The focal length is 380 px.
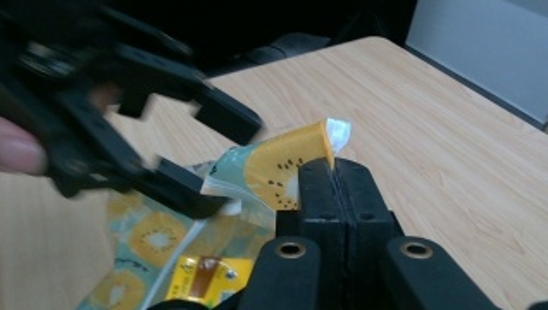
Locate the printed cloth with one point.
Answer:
(278,161)

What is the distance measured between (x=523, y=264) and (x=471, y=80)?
1.32 meters

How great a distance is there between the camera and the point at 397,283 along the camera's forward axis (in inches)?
2.47

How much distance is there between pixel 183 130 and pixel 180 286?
28.5 cm

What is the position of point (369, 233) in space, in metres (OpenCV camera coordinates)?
(0.020, 0.016, 0.076)

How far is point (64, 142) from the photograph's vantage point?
160mm

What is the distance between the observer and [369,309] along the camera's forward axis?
78 millimetres

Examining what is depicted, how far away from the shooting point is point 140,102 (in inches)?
8.64

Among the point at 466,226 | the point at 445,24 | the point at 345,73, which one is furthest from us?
the point at 445,24

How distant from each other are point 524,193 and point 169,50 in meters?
0.37

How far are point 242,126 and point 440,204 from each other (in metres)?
0.25

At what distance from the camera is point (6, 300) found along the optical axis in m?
0.30

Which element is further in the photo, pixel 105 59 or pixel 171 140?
pixel 171 140

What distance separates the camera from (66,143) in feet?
0.53

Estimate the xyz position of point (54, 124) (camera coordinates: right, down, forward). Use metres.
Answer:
(-0.091, -0.012, 0.161)

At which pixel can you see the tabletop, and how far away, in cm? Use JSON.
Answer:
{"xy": [485, 173], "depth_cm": 39.9}

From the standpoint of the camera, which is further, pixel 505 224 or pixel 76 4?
pixel 505 224

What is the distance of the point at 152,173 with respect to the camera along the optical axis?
173 millimetres

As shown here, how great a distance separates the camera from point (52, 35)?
16.5 centimetres
